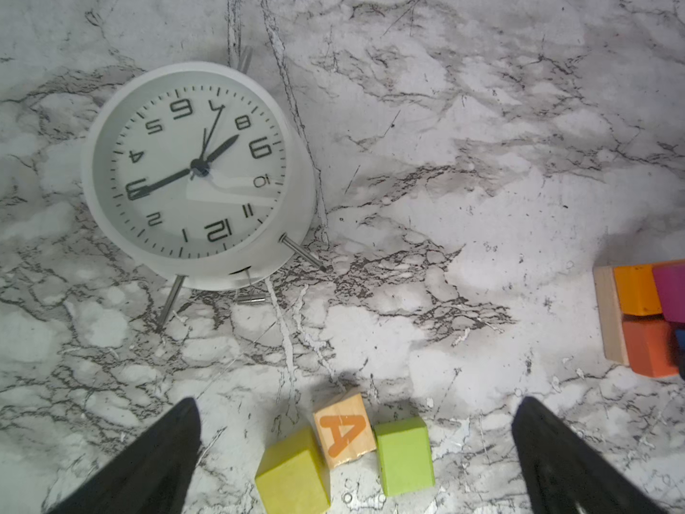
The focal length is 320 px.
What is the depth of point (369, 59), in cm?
23.3
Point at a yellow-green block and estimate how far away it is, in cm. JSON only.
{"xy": [292, 476], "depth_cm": 16.4}
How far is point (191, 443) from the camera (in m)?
0.090
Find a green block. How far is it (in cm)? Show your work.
Position in the image: (404, 456)
Edge pixels: (378, 461), (431, 452)
Size in pixels = sqrt((431 - 378)^2 + (461 - 452)^2) = 54 px
Real size: about 3.1 cm
Depth = focal length * real size / size in pixels = 320 * 3.1 / 54 = 18.4 cm
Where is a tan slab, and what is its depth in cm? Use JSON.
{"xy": [608, 317], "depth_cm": 21.5}
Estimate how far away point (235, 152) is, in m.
0.170
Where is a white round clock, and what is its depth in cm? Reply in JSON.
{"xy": [200, 168], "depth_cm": 16.2}
